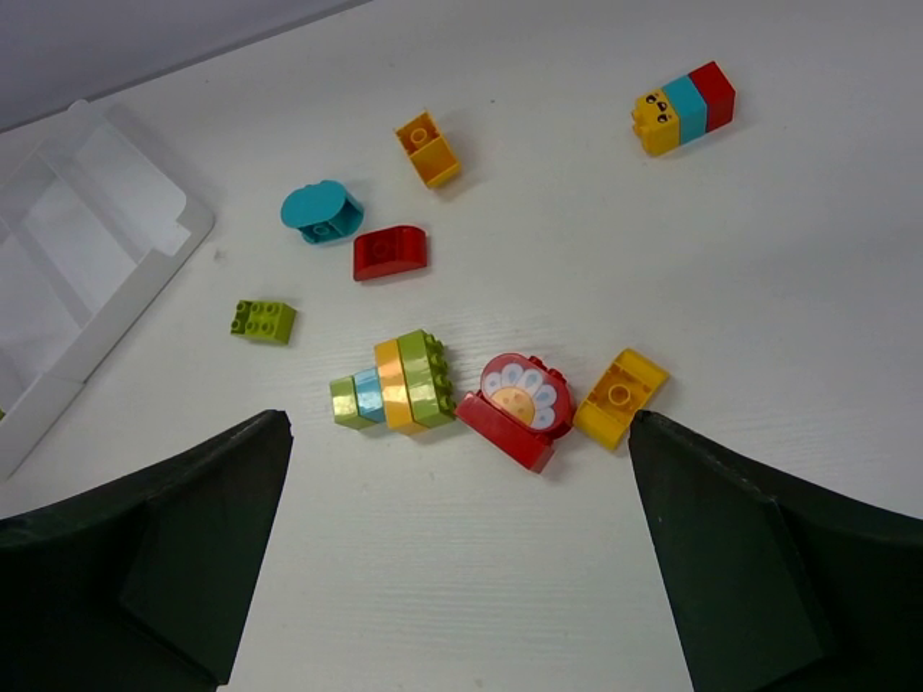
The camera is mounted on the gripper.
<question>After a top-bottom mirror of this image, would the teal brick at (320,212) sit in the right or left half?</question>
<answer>left</answer>
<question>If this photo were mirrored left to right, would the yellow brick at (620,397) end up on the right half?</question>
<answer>no</answer>
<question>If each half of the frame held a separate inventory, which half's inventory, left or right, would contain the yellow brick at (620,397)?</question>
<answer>right</answer>
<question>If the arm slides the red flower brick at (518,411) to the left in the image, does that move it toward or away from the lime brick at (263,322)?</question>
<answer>toward</answer>
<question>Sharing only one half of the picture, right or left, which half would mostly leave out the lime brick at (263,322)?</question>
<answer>right</answer>
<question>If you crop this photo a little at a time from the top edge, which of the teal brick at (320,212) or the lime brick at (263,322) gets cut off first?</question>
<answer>the teal brick</answer>
